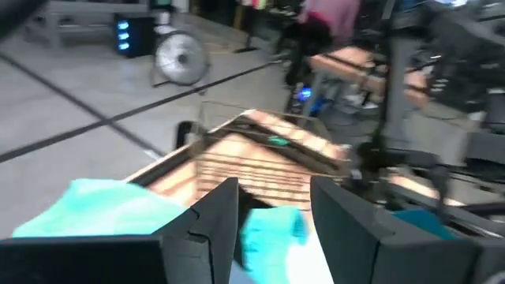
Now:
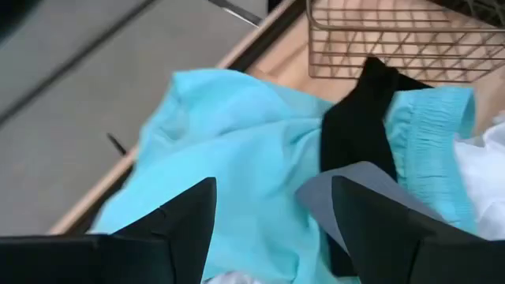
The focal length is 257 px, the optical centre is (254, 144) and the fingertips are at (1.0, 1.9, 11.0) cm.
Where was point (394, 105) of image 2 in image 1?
[249, 219]
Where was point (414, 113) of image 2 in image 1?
[262, 224]
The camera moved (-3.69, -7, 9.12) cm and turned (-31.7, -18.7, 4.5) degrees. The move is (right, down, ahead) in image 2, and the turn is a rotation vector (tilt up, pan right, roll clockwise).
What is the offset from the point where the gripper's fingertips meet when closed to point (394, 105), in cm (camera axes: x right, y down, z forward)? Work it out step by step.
In image 1: (249, 219)
Lens distortion: small
With the camera's turn undone = (249, 219) rotated by (31.7, 18.7, -4.5) degrees = (338, 68)
Parallax in x = 338 − 394 = -56 px
Pixels from centre = 338 − 254 = 84 px
Depth = (focal length × move right − pixels from centre × move ahead) / parallax = (257 × (-3.69) − 84 × 9.12) / (-56) = (-948.33 − 766.08) / (-56) = -1714.41 / (-56) = 30.6 cm
Right of the camera ≈ 16.9 cm
Down from the camera ≈ -4.7 cm
From the fingertips = (right, down, depth) − fingertips = (16.9, -4.7, 30.6) − (1.0, 1.9, 11.0) = (15.9, -6.6, 19.6) cm
Between the fingers? no
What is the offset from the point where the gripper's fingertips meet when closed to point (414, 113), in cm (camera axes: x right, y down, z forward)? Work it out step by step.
In image 1: (262, 224)
Lens distortion: small
With the camera's turn undone = (262, 224) rotated by (31.7, 18.7, -4.5) degrees = (352, 73)
Parallax in x = 352 − 414 = -62 px
Pixels from centre = 352 − 254 = 98 px
Depth = (focal length × move right − pixels from centre × move ahead) / parallax = (257 × (-3.69) − 98 × 9.12) / (-62) = (-948.33 − 893.76) / (-62) = -1842.09 / (-62) = 29.7 cm
Right of the camera ≈ 18.8 cm
Down from the camera ≈ -3.7 cm
From the fingertips = (right, down, depth) − fingertips = (18.8, -3.7, 29.7) − (1.0, 1.9, 11.0) = (17.8, -5.6, 18.7) cm
Between the fingers? no
